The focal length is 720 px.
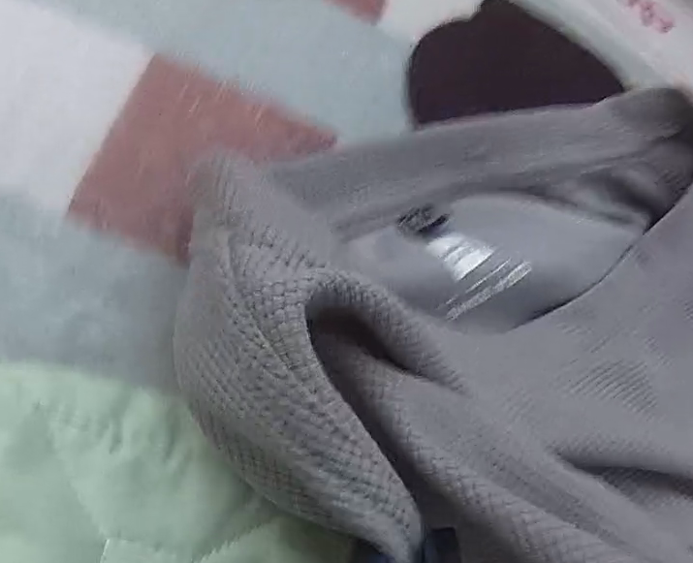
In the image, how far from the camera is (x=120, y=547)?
0.15m

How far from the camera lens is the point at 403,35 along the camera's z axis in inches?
10.72

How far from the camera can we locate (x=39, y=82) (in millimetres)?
194

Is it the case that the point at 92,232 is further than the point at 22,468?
Yes

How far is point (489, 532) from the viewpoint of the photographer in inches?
5.64

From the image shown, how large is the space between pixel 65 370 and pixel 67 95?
0.08m

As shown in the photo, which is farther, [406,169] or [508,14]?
[508,14]

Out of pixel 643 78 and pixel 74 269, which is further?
pixel 643 78

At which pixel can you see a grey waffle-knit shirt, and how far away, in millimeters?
[599,399], 208 millimeters

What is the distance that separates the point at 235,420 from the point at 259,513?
3.5 cm

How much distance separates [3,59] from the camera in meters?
0.19

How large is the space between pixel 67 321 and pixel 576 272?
6.06 inches

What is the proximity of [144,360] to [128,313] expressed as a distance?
13 millimetres

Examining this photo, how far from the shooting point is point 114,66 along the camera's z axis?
208 mm

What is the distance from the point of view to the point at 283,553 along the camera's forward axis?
0.16m

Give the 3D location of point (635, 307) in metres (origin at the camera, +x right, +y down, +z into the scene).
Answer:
(0.098, 0.007, 0.233)

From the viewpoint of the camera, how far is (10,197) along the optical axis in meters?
0.18

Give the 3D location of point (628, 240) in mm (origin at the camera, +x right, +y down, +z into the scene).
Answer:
(98, -16, 241)
